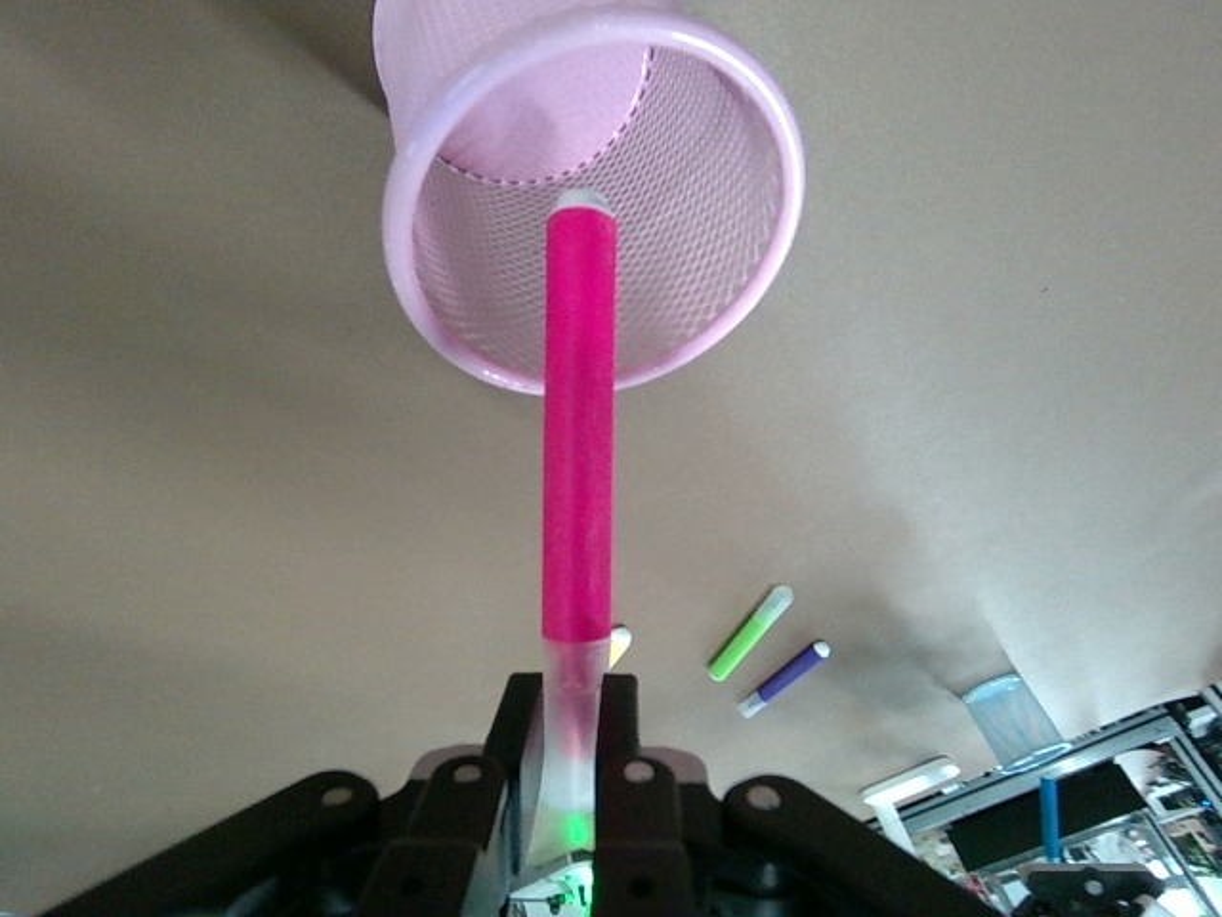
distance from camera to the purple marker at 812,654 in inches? Estimated at 25.4 in.
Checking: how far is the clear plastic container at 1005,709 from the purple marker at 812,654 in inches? Close to 17.0 in.
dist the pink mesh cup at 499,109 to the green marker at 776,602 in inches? Straight line: 16.3 in.
